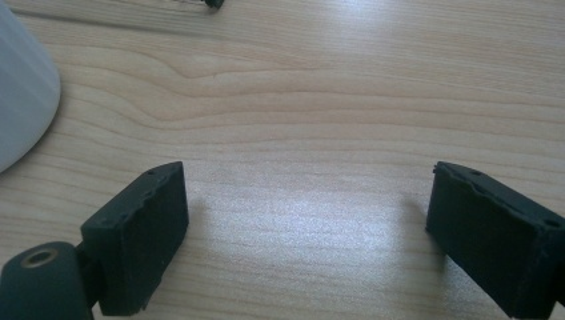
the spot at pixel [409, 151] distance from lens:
4.6 inches
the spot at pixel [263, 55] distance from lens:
5.6 inches
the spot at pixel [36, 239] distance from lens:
3.9 inches
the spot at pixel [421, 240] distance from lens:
3.9 inches
